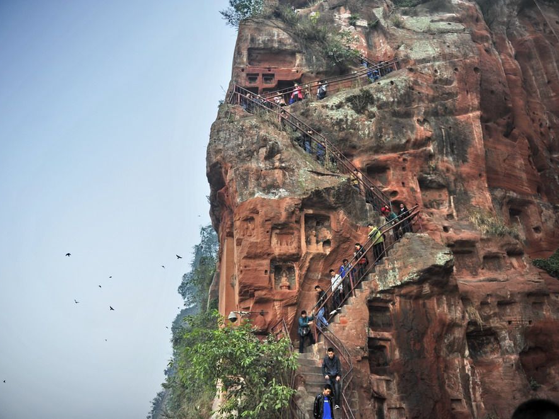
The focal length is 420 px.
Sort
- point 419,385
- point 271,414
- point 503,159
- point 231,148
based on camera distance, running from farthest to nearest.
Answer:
point 503,159 > point 231,148 > point 419,385 > point 271,414

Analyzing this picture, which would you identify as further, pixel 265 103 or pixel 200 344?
pixel 265 103

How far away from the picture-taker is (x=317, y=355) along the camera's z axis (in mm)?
12579

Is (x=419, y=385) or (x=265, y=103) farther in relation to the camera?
(x=265, y=103)

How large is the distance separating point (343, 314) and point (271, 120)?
376 inches

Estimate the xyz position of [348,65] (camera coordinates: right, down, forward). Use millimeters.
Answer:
(4249, -8812, 25951)

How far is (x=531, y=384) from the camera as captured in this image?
15250mm

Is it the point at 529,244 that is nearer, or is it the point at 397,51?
the point at 529,244

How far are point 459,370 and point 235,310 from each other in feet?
26.6

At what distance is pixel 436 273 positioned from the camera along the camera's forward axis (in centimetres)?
1372

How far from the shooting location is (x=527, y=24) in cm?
2880

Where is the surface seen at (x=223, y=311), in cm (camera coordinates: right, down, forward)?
(-238, 433, 1794)

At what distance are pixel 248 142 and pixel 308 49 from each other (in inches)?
480

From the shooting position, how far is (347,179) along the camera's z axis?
55.3ft

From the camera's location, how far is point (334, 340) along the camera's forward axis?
12.7 meters

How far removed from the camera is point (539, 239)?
20.3 m

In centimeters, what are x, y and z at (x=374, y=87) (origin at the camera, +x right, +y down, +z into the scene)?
(486, -621, 2161)

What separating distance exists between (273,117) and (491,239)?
35.8 ft

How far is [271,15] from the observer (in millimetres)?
27965

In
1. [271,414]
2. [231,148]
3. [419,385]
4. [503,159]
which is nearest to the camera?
[271,414]

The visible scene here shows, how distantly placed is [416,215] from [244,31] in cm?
1674

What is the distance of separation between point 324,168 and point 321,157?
1325mm

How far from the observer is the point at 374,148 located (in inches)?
778
